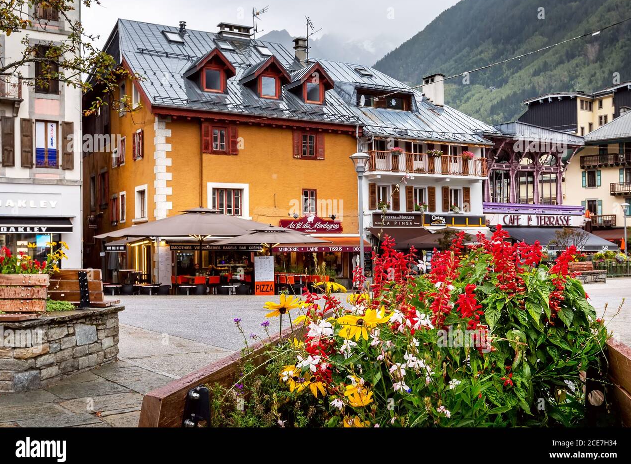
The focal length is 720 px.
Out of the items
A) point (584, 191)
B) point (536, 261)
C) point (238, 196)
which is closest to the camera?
point (536, 261)

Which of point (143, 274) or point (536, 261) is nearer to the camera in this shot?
point (536, 261)

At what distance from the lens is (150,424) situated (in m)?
3.13

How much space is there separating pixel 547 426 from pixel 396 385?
3.07 feet

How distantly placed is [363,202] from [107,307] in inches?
1088

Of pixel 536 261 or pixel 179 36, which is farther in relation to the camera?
pixel 179 36

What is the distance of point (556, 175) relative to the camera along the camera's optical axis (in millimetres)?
50610

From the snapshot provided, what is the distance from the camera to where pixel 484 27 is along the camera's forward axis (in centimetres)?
4340

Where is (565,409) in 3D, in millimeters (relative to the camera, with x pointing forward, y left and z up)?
(3670, -1282, -908)

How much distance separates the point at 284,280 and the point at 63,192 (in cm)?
940

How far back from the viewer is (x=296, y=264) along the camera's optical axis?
3000 cm

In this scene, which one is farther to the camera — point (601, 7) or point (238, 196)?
point (238, 196)

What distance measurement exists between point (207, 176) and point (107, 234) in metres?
7.90

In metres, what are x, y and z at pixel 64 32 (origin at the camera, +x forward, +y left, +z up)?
(26.78, 9.38, 7.44)

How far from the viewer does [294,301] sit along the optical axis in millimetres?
3892

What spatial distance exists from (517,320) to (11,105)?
26282 mm

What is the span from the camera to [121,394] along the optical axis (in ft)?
20.6

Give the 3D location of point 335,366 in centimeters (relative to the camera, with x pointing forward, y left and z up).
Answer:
(357, -10, -67)

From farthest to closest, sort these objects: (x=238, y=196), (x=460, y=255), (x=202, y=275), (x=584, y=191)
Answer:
(x=584, y=191), (x=238, y=196), (x=202, y=275), (x=460, y=255)

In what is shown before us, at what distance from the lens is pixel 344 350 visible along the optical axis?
352 centimetres

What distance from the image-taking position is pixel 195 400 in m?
3.07

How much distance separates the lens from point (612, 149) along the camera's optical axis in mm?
55761

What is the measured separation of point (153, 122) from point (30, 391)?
77.8 feet
